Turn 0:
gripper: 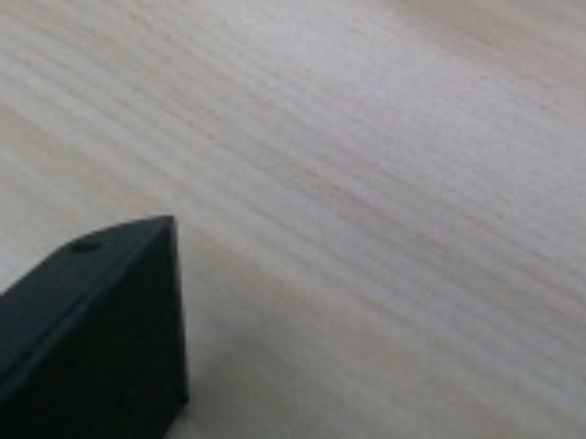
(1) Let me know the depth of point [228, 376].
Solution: Somewhere near 0.105 m.
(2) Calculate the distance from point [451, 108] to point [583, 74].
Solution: About 0.021 m apart.
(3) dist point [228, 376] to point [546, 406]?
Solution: Around 0.039 m, point to point.
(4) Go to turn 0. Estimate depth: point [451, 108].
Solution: Roughly 0.117 m from the viewpoint.
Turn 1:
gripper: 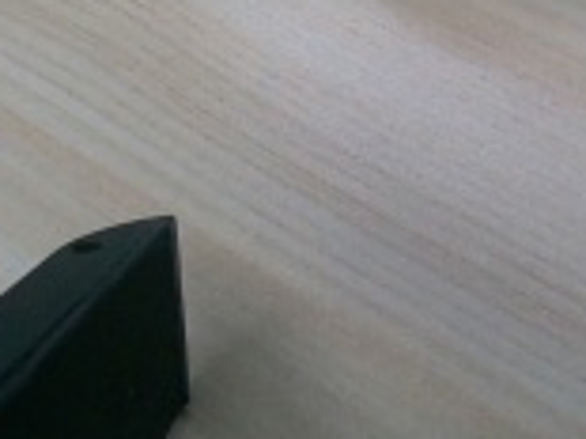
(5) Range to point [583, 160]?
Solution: That's 0.110 m.
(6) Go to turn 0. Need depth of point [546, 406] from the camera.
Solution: About 0.096 m from the camera.
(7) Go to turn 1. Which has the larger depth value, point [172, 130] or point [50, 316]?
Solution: That's point [172, 130].
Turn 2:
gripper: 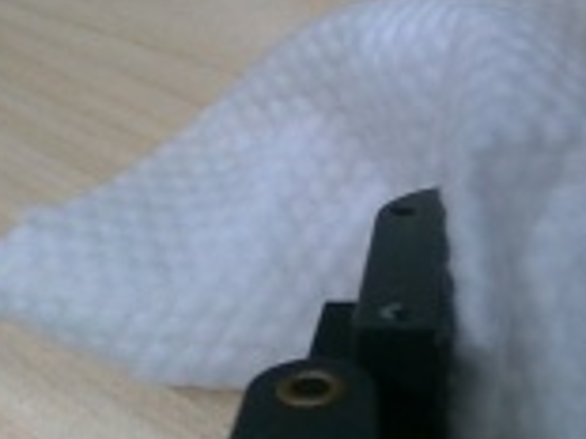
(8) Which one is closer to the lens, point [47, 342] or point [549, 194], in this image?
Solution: Point [549, 194] is closer to the camera.
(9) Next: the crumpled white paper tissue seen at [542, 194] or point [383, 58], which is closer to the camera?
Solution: The crumpled white paper tissue seen at [542, 194] is the nearer one.
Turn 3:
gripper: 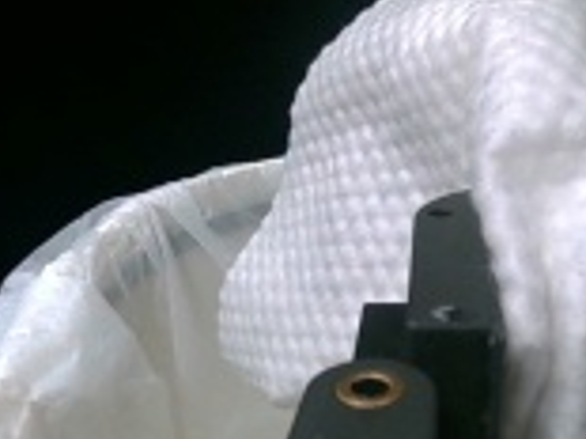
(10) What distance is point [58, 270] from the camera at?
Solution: It's roughly 0.224 m from the lens.
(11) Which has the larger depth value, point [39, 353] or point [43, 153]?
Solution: Point [43, 153] is further away.
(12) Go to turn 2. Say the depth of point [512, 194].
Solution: It's 0.082 m away.
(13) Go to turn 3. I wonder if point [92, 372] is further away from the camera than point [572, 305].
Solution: Yes.
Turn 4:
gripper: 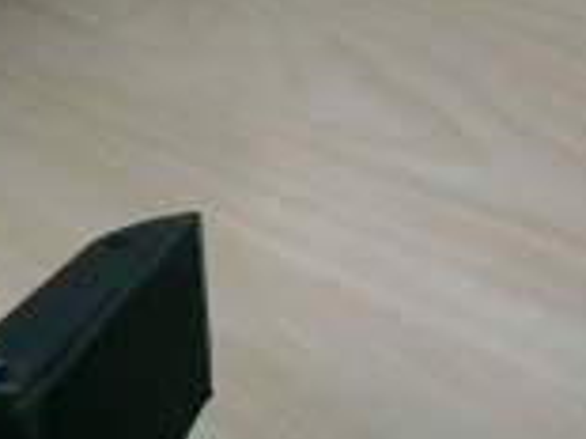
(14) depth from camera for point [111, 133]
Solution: I'd estimate 0.235 m.
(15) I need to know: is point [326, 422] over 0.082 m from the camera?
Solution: Yes.
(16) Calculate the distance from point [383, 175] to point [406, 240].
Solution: Somewhere around 0.021 m.
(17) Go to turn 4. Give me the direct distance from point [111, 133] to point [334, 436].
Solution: 0.111 m
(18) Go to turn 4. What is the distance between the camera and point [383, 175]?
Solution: The depth is 0.207 m.
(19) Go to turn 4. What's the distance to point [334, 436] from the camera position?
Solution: That's 0.166 m.
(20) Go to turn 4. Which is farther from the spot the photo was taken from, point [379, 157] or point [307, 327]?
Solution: I'd go with point [379, 157].
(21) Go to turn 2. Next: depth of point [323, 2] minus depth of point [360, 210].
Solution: That's about 0.044 m.
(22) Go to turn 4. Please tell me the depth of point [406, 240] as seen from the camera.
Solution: Estimated at 0.193 m.
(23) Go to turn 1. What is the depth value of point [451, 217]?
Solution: I'd say 0.110 m.
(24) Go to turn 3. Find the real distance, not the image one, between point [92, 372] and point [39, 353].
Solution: 0.014 m
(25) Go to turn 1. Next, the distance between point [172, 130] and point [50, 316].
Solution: They're about 0.058 m apart.
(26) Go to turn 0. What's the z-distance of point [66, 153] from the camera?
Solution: The camera is 0.124 m from point [66, 153].
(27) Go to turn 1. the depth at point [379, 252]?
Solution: Roughly 0.109 m.
